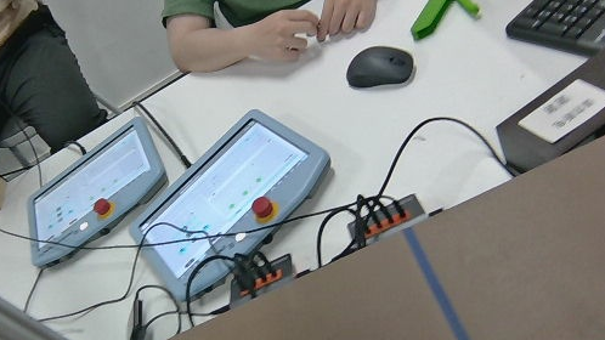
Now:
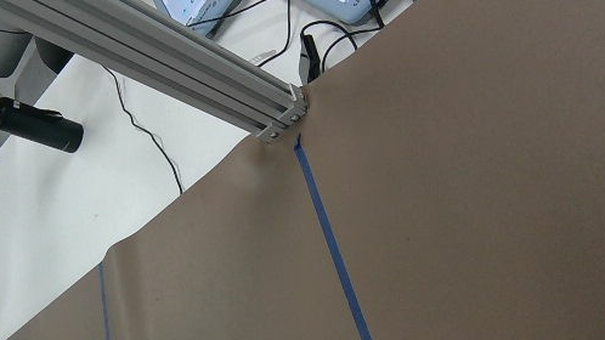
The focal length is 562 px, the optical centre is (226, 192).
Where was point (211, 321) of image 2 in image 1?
out of view
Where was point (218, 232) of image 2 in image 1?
out of view
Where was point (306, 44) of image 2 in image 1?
[135, 307]
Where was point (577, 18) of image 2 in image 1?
out of view
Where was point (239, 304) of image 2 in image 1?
out of view
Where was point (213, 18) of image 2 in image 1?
[71, 245]
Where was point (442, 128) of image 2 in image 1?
out of view
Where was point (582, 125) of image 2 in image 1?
out of view
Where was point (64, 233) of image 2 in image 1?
out of view
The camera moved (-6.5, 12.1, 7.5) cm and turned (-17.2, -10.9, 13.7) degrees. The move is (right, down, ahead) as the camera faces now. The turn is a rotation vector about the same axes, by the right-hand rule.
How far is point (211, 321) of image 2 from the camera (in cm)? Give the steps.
Match in image 1: out of view, so can't triangulate
Estimated depth ≈ 65.3 cm
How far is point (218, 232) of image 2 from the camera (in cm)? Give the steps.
Match in image 1: out of view, so can't triangulate
Estimated depth ≈ 68.1 cm
